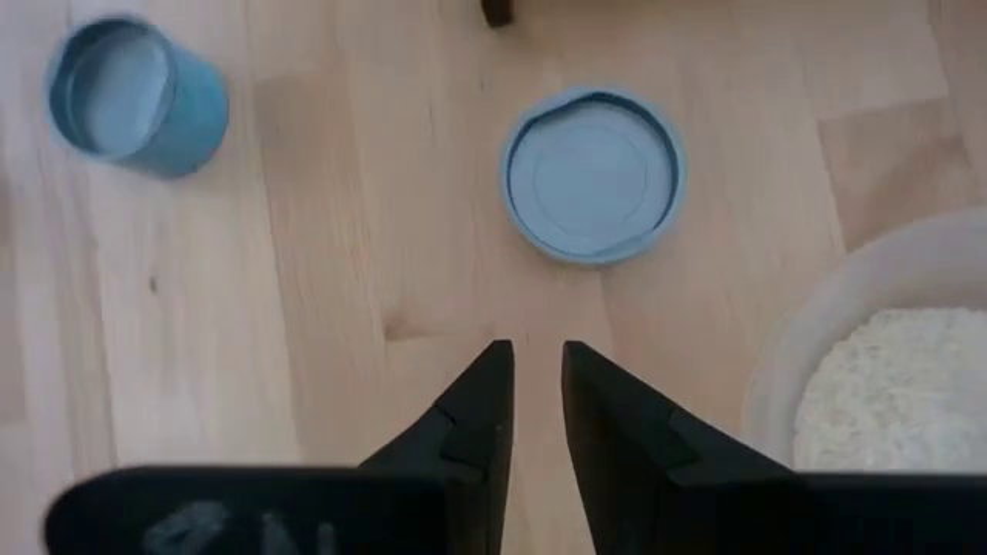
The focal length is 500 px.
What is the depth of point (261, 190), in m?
0.225
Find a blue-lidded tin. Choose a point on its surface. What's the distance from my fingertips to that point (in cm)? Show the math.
Where the fingertips would meet: at (540, 361), depth: about 10.9 cm
Blue-lidded tin: at (139, 105), depth: about 20.8 cm
Ahead = object depth - fingertip depth = 20.8 - 10.9 = 9.9 cm
Right of the fingertips: about -16.1 cm
Down from the fingertips: about -9.2 cm
Straight-line distance = sqrt(ahead^2 + right^2 + down^2) = sqrt(9.9^2 + (-16.1)^2 + (-9.2)^2) = 21.0 cm
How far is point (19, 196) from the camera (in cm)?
24.6
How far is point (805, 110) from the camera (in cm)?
19.2
